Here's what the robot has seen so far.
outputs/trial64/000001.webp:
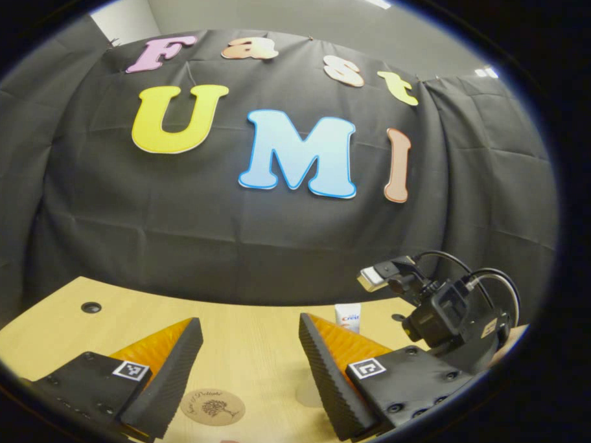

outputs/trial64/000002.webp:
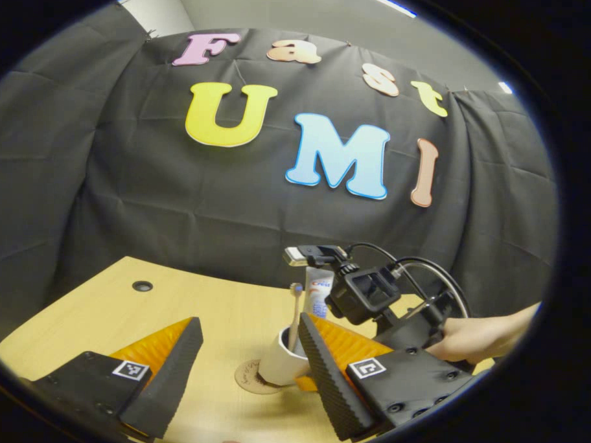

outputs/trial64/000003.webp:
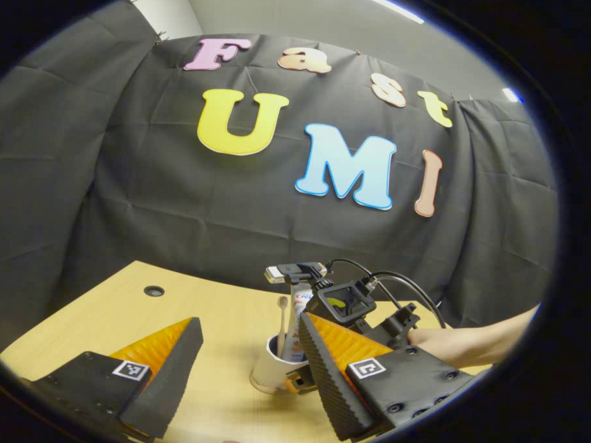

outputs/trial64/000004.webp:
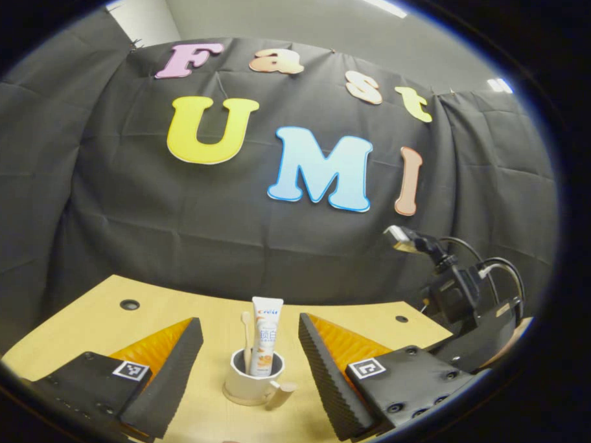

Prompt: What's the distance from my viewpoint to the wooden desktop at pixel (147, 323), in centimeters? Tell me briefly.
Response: I'd estimate 37.2 cm.

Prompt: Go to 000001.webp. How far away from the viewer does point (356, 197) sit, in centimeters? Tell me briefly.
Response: Close to 77.7 cm.

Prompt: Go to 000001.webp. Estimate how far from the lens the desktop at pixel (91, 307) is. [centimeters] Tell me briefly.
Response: Close to 29.3 cm.

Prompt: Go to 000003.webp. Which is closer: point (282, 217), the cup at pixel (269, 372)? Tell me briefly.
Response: It looks like the cup at pixel (269, 372) is nearer.

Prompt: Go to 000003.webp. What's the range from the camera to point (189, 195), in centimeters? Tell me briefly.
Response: Estimated at 73.5 cm.

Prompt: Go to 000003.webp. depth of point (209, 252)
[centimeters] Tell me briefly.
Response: About 76.6 cm from the camera.

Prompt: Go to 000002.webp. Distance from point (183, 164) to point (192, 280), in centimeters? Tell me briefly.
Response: Somewhere around 50.0 cm.

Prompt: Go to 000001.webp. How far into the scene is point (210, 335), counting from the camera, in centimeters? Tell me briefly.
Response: 40.2 cm, roughly.

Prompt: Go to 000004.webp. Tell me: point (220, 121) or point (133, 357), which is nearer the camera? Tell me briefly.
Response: Looks like point (133, 357).

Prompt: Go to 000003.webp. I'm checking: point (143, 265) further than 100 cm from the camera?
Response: No.

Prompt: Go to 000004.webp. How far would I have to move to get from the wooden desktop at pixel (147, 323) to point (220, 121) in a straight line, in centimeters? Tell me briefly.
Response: That's roughly 86.7 cm.

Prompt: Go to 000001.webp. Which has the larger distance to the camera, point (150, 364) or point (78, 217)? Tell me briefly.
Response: Point (78, 217), I'd say.

